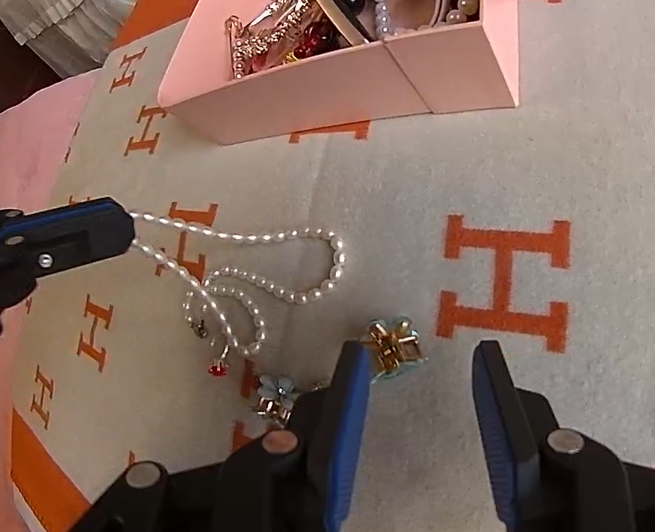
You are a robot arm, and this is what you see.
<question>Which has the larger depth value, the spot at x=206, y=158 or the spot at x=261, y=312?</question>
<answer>the spot at x=206, y=158</answer>
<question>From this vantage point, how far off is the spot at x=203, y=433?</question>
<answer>20.9 cm</answer>
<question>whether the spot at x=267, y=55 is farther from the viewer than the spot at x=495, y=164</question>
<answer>yes</answer>
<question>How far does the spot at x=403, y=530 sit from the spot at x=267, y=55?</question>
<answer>22.8 cm</answer>
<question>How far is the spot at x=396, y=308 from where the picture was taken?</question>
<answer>16.8 cm</answer>
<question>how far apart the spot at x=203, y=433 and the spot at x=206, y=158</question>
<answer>15.2 cm</answer>
